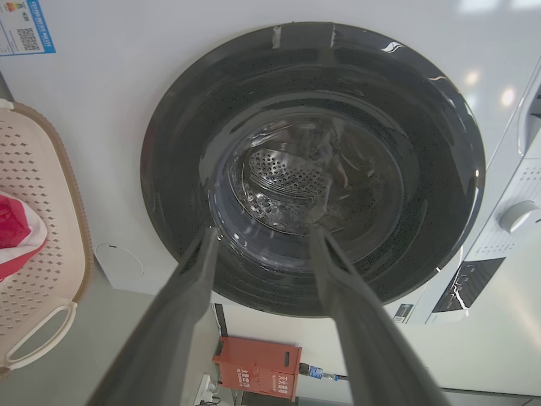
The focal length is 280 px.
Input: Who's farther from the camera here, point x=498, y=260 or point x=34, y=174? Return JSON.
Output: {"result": "point x=498, y=260"}
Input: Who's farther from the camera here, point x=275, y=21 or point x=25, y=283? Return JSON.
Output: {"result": "point x=25, y=283"}
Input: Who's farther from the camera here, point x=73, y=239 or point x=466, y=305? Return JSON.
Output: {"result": "point x=466, y=305"}
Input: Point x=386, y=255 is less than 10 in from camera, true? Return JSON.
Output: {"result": false}
